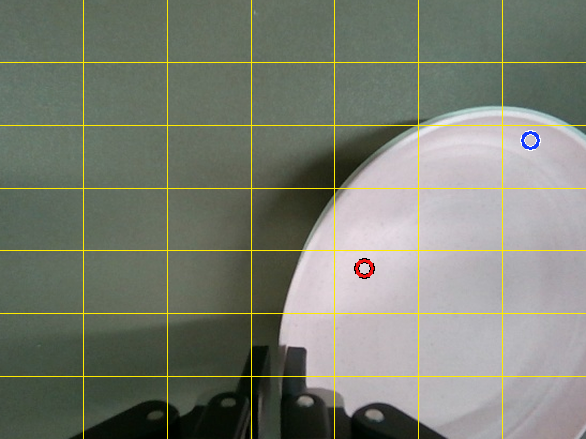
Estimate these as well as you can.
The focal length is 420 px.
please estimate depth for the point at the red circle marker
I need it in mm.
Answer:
Maybe 179 mm.
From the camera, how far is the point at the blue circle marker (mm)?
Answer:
171 mm or so.
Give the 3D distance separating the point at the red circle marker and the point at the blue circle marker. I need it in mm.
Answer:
They're about 88 mm apart.
